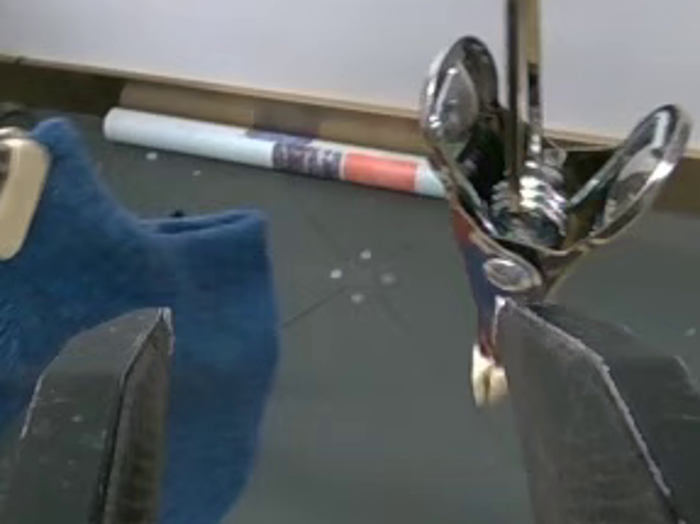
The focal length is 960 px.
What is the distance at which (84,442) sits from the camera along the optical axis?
7.1 cm

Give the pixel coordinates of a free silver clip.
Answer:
(515, 176)

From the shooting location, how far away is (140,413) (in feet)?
0.263

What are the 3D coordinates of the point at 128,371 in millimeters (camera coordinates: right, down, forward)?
(-19, 10, 80)

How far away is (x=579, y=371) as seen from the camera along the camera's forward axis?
0.277 feet

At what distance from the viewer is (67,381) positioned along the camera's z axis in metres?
0.078

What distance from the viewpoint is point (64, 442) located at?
71 mm

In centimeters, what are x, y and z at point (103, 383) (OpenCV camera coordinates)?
(-2.0, 1.0, 7.7)

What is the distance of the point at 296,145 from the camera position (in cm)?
126.1

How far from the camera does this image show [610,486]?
0.077 meters

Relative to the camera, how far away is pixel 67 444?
0.071m
